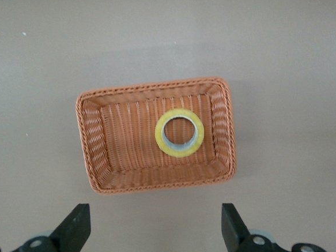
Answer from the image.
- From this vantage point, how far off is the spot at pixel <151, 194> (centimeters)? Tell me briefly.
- Maybe 58.3 centimeters.
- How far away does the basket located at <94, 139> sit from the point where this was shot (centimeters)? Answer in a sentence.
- I'd estimate 51.2 centimeters.
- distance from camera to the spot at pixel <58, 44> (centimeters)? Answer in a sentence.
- It's about 52.7 centimeters away.
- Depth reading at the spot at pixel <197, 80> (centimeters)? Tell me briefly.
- 47.2 centimeters.
